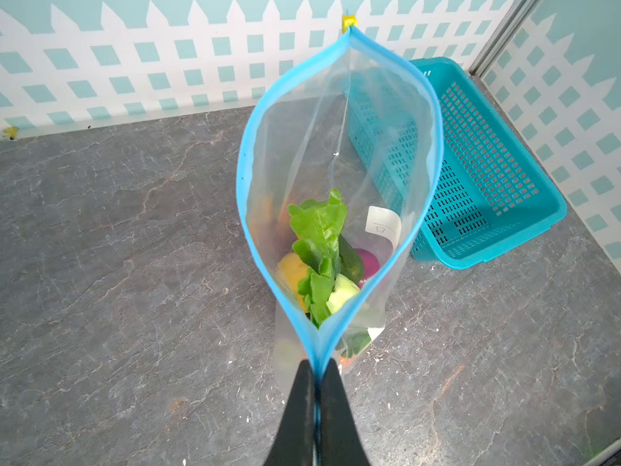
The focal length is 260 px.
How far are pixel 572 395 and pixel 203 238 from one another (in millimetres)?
622

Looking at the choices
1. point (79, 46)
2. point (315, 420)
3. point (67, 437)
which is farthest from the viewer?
point (79, 46)

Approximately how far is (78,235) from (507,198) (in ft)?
2.360

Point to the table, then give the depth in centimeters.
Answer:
[96, 283], 38.1 centimeters

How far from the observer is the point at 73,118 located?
0.490 metres

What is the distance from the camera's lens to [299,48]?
0.516m

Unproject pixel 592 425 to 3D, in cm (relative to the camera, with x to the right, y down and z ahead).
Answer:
(42.5, 27.1, 39.6)

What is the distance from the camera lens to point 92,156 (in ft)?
1.482

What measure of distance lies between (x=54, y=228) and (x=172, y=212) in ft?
0.538

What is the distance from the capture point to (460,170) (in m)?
0.538

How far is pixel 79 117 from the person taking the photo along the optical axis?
19.38 inches

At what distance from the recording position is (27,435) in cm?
31.6

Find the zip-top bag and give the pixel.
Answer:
(341, 161)

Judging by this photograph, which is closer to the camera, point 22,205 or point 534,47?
point 22,205

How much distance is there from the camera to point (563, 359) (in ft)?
1.403

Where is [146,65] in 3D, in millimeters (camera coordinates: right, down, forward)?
(-283, -271, 453)

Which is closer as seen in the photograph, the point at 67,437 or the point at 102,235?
the point at 67,437

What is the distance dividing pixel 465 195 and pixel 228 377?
517 mm

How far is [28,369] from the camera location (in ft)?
1.106

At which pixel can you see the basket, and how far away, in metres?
(496,177), 0.486 metres
